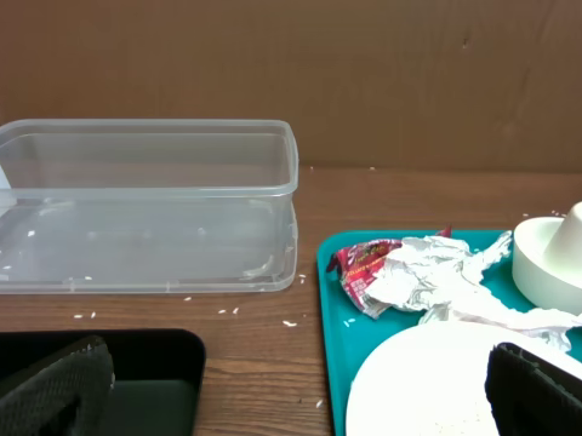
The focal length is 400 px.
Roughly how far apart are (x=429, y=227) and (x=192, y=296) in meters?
0.28

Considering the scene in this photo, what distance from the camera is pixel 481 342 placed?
0.945 ft

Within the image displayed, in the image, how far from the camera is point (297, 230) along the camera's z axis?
44.5 centimetres

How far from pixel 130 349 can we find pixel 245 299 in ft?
0.37

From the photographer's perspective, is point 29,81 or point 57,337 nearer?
point 57,337

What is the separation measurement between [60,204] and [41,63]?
1.125 ft

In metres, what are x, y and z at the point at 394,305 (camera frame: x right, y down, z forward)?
(0.085, 0.072, 0.320)

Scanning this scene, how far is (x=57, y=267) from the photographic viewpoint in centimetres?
34.8

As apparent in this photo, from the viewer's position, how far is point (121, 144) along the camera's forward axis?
46.1 cm

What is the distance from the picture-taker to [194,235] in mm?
334

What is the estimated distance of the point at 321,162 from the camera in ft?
2.01

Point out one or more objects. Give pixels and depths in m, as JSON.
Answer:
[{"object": "bowl", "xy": [553, 281], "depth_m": 0.302}]

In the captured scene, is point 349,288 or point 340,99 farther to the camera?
point 340,99

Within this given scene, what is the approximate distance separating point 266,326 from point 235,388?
61mm

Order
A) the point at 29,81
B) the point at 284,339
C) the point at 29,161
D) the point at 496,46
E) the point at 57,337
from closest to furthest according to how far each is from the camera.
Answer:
the point at 57,337, the point at 284,339, the point at 29,161, the point at 496,46, the point at 29,81

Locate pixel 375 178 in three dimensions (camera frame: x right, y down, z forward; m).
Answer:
(0.124, -0.058, 0.577)

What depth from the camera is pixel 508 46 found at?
51.7 centimetres

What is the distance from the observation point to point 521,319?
0.28 metres
